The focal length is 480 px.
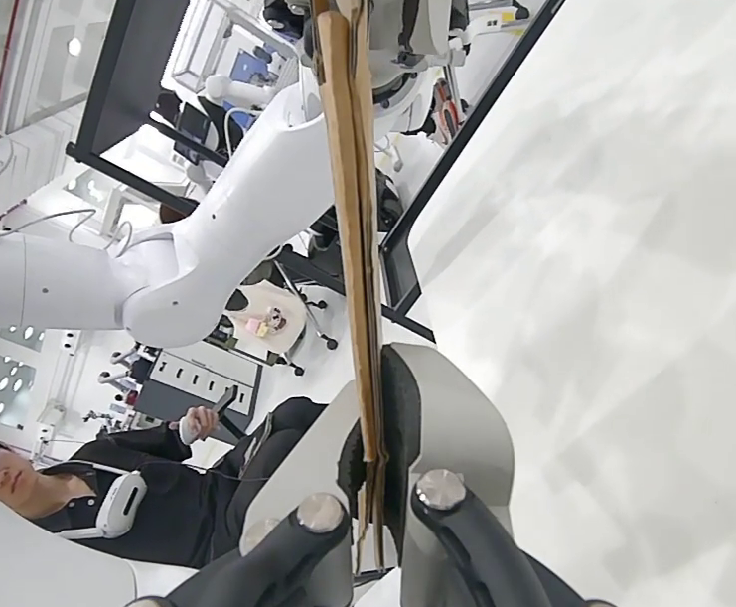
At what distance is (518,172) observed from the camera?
16.70 inches

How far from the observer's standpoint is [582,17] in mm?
448

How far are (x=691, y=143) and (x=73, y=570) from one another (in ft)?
1.609

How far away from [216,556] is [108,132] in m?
0.859

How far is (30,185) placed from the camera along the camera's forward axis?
458.3 cm

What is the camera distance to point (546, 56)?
1.570 ft

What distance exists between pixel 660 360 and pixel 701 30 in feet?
0.736

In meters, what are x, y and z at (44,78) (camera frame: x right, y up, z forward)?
(-3.238, 2.199, 4.920)

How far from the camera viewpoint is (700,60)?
283 mm

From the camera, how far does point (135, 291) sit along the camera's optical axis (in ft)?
1.748

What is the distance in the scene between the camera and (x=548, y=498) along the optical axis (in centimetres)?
23.1

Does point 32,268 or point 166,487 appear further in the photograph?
point 166,487

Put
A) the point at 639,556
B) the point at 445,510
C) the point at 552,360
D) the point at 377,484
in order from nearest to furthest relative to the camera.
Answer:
the point at 445,510, the point at 377,484, the point at 639,556, the point at 552,360

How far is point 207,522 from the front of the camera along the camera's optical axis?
1003mm

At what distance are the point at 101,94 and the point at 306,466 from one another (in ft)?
3.099

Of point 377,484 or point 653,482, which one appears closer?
point 377,484

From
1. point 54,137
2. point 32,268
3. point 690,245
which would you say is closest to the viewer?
point 690,245

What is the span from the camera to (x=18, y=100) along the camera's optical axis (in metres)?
4.693

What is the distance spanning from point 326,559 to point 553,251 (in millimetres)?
291

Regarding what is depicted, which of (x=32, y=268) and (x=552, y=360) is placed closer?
(x=552, y=360)

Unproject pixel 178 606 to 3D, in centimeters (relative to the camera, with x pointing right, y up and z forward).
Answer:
(-3.0, -4.7, 7.0)

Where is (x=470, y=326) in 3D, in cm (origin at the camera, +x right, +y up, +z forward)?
(7.5, -2.2, 37.3)

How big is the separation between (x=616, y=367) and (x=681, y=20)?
0.251 meters
